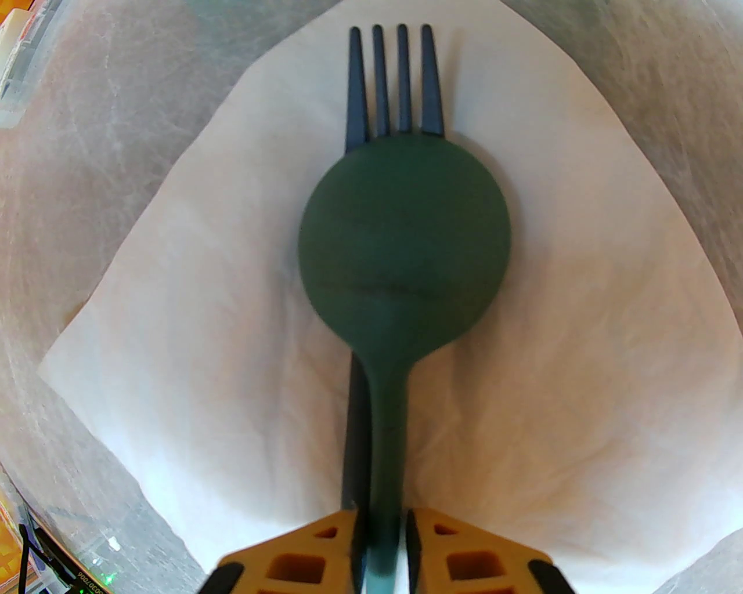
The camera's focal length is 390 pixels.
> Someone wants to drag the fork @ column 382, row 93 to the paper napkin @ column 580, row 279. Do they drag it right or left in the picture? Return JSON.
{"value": "right"}
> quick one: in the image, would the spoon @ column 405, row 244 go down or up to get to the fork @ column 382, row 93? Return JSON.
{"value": "up"}
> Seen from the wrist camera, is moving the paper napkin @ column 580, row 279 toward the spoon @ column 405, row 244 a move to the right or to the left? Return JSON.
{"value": "left"}
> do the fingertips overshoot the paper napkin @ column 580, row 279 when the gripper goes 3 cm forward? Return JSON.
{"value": true}
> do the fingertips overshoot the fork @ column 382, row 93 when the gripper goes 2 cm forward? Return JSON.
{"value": false}
